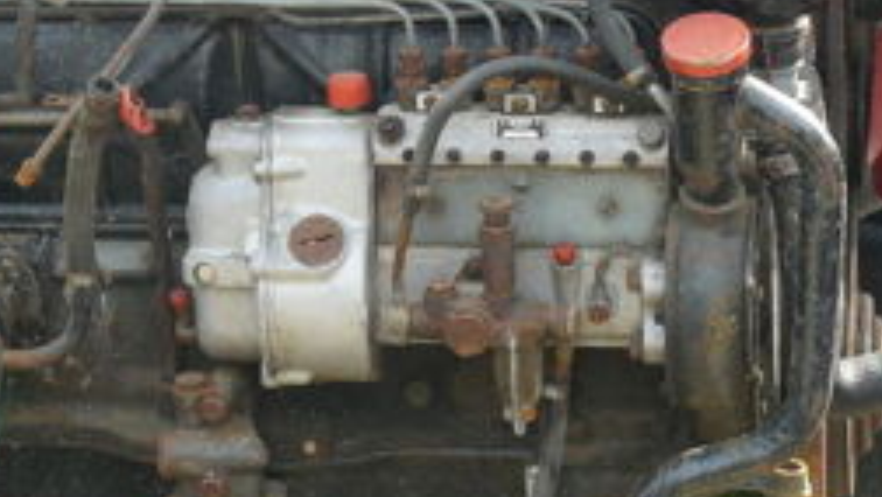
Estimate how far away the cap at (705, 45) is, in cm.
245.6
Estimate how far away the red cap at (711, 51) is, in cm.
245.6
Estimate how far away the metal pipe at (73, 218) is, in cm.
255.4
